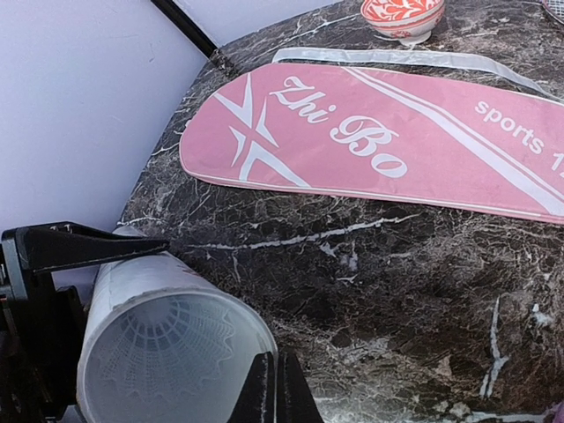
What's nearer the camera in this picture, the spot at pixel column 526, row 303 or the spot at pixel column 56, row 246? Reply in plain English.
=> Going with the spot at pixel column 56, row 246.
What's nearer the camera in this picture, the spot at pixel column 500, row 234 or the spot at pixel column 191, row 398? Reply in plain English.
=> Going with the spot at pixel column 191, row 398.
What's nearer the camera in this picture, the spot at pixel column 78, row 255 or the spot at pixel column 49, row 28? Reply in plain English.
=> Going with the spot at pixel column 78, row 255.
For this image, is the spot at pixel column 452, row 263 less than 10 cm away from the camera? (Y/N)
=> N
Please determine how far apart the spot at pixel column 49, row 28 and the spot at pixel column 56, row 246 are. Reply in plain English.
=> About 62.4 cm apart.
